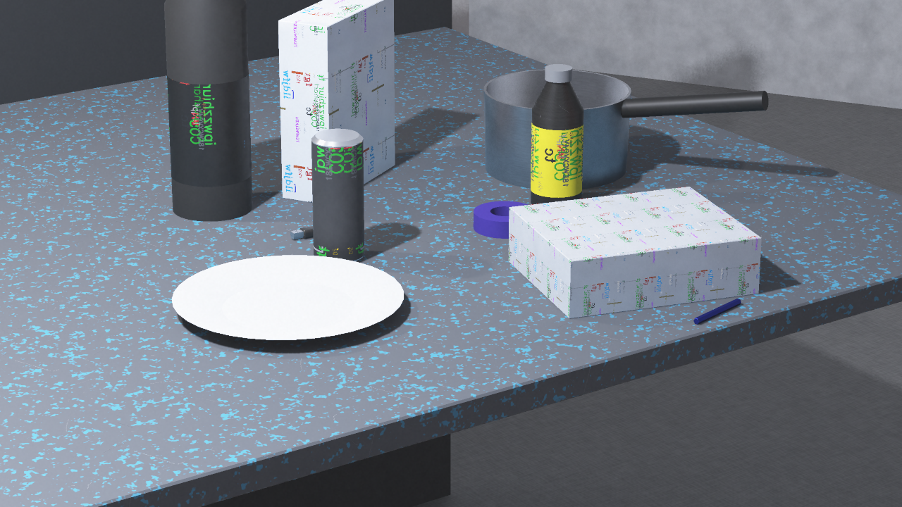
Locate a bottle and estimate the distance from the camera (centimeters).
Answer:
(557, 139), 247.8 centimeters

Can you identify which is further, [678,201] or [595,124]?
[595,124]

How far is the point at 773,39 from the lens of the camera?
5548 mm

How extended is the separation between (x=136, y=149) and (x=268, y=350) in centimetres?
64.8

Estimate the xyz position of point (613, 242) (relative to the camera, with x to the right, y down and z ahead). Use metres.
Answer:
(0.160, -0.011, 2.234)

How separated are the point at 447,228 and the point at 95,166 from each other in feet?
1.514

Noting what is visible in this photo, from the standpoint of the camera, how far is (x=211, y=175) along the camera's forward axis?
8.040 feet

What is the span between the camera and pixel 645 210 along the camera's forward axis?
91.45 inches

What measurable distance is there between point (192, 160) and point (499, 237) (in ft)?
1.120

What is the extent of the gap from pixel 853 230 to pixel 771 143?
9.156 ft

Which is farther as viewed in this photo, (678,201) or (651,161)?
(651,161)

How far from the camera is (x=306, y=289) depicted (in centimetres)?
226.9

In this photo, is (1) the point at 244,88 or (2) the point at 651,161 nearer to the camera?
(1) the point at 244,88

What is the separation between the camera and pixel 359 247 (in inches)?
92.27

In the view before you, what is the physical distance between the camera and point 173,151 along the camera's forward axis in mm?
2465

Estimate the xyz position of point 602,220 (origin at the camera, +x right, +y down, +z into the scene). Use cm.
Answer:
(15.4, -3.4, 229.6)

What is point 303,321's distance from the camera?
7.180ft

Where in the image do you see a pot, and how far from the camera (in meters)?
(597, 121), 2.552 meters

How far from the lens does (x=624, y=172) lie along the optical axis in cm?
262.2
